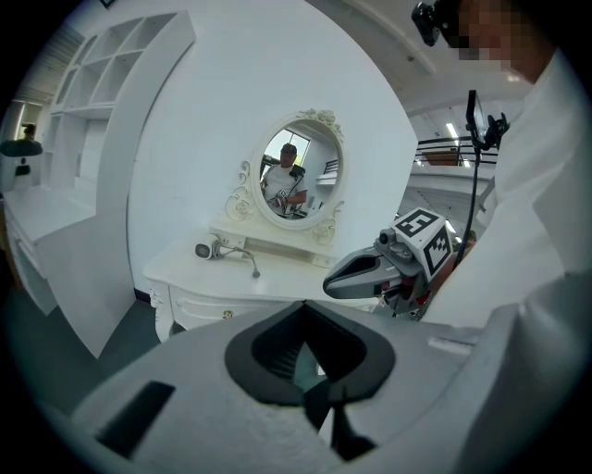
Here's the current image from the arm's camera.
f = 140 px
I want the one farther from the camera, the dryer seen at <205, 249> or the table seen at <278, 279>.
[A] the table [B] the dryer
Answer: [A]
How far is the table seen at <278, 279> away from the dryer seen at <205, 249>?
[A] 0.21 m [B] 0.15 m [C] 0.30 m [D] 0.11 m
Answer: [C]
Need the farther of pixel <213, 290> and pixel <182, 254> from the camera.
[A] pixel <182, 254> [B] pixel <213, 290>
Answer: [A]
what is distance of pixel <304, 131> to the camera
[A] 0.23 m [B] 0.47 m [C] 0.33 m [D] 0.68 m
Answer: [D]
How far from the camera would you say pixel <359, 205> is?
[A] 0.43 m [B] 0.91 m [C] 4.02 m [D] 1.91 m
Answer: [B]
